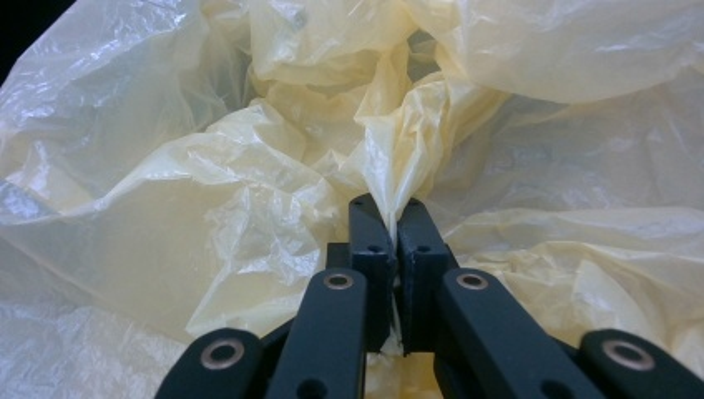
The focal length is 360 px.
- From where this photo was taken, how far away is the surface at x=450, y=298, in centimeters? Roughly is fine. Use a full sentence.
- The surface at x=450, y=298 sits 7 cm from the camera.
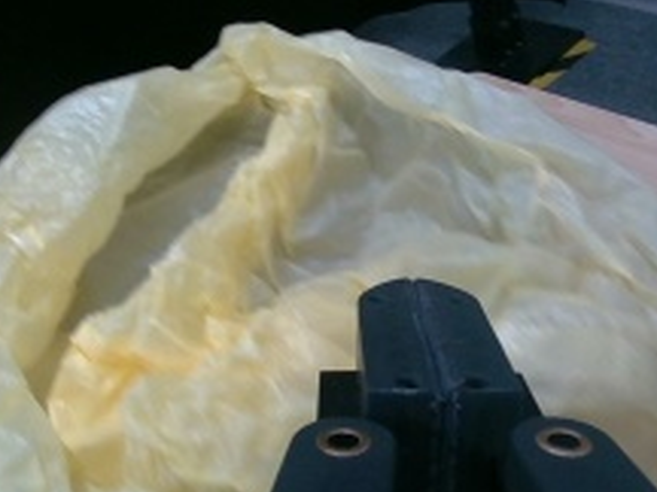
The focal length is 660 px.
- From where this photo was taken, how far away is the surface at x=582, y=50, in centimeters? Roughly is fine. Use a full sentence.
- The surface at x=582, y=50 sits 162 cm from the camera.
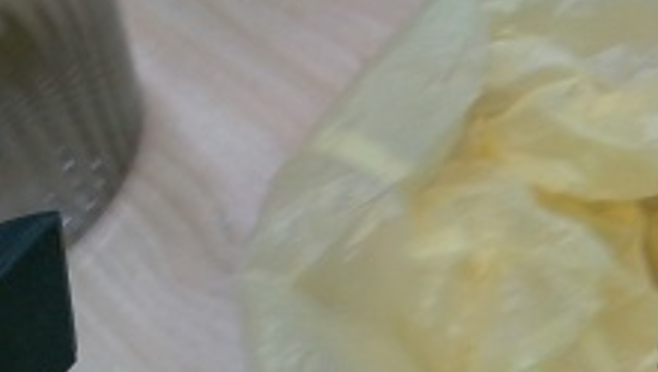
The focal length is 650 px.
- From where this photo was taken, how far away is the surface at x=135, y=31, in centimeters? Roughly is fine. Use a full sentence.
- The surface at x=135, y=31 sits 32 cm from the camera.
